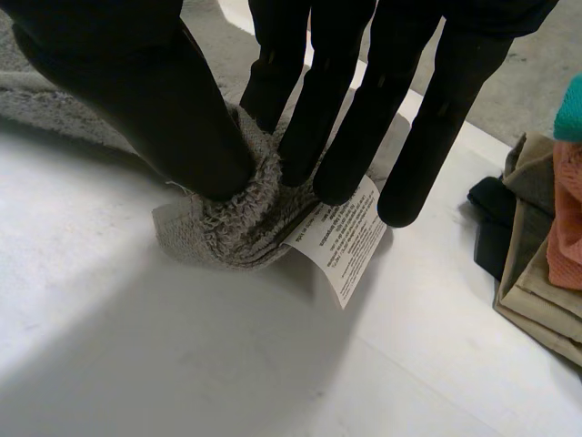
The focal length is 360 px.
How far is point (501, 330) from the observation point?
0.620 ft

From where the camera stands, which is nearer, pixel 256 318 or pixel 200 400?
pixel 200 400

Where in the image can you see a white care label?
(345, 238)

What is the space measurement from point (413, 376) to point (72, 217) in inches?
5.83

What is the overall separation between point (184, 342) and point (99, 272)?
0.039m

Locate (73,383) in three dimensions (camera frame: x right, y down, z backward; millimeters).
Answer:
(-58, 46, -96)

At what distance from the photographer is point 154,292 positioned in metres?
0.126

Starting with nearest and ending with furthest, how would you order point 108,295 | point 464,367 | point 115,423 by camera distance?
point 115,423 → point 108,295 → point 464,367

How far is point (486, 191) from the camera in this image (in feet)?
0.855

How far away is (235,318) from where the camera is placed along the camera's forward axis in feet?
0.432

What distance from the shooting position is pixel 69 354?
101 mm

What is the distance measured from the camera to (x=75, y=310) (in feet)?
0.362

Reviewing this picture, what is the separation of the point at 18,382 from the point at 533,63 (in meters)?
0.656

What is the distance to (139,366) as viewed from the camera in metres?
0.106

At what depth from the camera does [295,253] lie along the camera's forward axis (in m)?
0.169

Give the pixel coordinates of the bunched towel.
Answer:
(232, 228)

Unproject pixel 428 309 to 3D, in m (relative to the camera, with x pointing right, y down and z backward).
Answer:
(0.071, 0.047, -0.179)

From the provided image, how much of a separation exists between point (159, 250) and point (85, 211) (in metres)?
0.033
